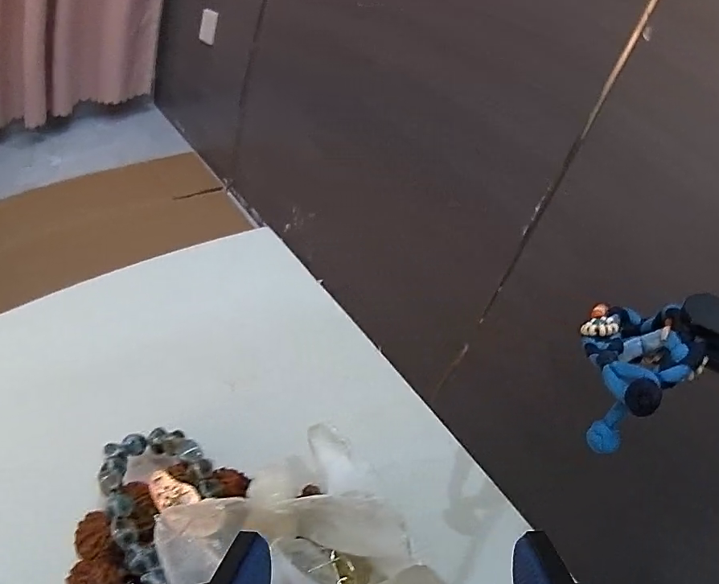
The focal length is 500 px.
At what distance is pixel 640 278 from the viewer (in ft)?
1.46

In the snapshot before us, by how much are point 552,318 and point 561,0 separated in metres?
0.37

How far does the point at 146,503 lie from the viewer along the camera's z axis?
0.14 metres

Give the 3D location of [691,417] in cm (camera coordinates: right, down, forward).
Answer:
(34.0, 11.1, 41.4)

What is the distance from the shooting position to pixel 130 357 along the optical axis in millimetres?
204

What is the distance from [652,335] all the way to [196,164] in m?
1.26

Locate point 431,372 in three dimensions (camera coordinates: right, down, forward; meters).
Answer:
(0.107, 0.118, 0.728)

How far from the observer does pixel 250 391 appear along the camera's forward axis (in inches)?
8.05

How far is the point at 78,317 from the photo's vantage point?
0.21 metres

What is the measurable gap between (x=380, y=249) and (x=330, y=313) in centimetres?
52.0

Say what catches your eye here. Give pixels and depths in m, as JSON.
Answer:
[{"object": "white rectangular table", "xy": [7, 400], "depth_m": 0.173}]

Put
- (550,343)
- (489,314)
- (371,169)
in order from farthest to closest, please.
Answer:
(371,169), (489,314), (550,343)

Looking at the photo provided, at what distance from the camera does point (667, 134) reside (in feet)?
1.29

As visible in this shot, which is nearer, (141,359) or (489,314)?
(141,359)

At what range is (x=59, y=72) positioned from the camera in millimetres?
1153

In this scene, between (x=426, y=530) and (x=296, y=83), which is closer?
(x=426, y=530)

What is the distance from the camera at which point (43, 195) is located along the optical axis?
3.348ft

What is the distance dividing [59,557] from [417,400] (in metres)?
0.16
